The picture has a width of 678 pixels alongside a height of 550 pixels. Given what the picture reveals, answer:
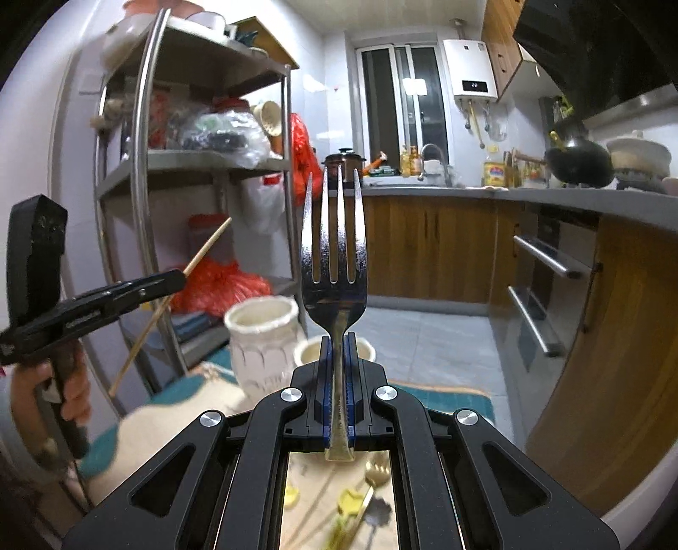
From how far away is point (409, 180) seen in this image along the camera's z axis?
1.88m

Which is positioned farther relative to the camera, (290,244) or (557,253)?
(290,244)

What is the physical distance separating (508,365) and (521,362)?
0.17m

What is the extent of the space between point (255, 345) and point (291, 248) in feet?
2.29

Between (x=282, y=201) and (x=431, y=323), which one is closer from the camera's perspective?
(x=282, y=201)

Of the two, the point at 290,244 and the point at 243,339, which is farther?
the point at 290,244

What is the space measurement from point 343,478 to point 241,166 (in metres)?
0.68

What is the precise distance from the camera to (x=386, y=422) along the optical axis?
0.07 m

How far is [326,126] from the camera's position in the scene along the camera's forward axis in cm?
187.3

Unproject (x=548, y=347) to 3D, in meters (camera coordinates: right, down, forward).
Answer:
(0.538, 0.176, 0.498)

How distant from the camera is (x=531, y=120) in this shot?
1.19 meters

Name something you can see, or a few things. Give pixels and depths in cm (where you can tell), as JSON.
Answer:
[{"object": "metal shelf rack", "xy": [212, 169]}, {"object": "steel fork", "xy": [334, 300], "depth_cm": 10.6}]

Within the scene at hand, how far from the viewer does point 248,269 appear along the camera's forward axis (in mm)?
1215

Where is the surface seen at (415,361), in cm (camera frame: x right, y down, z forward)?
(36.4, 39.4, 117.5)

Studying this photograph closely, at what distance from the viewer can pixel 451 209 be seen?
4.517 ft

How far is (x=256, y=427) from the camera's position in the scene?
6.3cm

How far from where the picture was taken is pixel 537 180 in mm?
1227

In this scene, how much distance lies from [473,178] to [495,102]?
2.276ft
